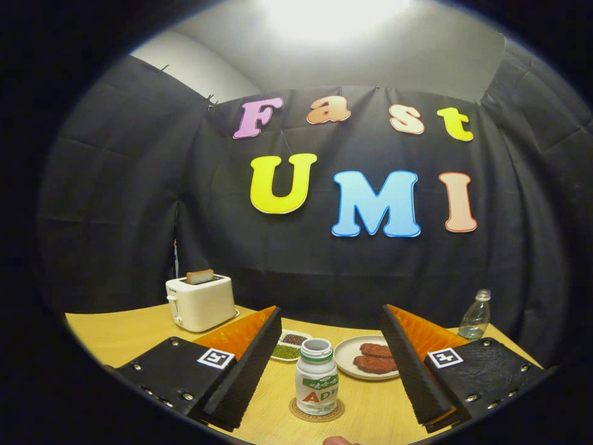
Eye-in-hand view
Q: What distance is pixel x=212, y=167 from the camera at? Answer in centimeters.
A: 104.8 cm.
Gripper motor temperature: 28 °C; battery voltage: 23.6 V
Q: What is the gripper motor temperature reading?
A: 28 °C
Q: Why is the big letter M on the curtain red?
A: It isn't red; it's blue.
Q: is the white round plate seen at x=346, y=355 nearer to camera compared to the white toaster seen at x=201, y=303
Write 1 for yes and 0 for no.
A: 1
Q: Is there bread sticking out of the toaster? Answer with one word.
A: Yes
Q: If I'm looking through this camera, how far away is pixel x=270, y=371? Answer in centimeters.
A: 31.5 cm.
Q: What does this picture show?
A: A gripper's two jaws reach over a wooden table holding a toaster, food on dishes and bottles, with colourful letters on a black curtain behind.
